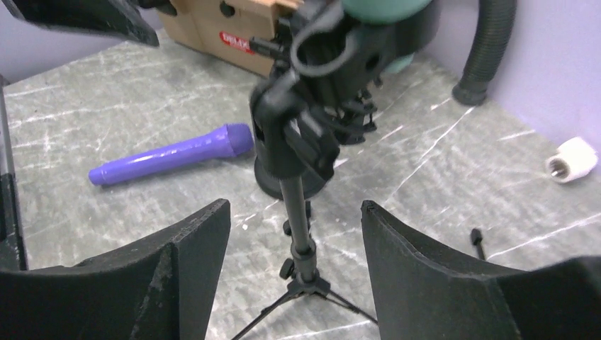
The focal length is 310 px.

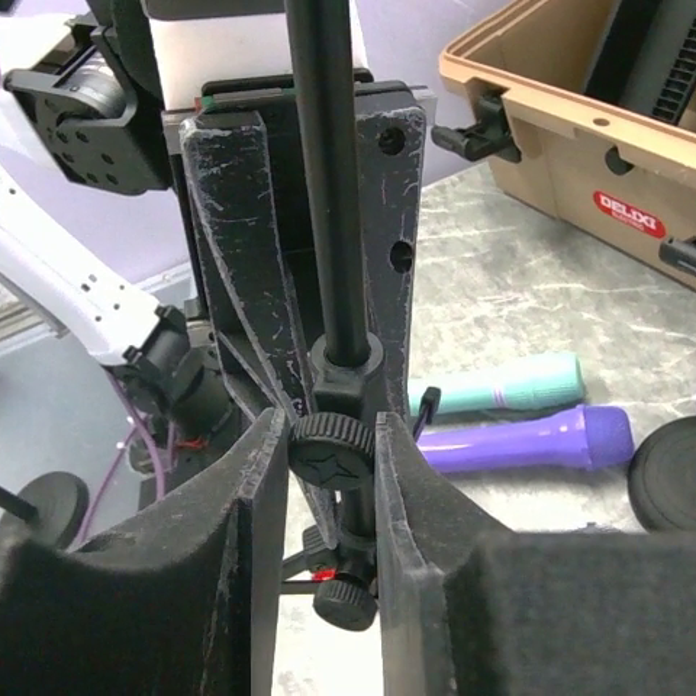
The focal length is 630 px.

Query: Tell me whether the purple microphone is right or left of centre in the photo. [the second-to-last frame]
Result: Left
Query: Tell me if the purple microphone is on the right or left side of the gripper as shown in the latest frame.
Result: Right
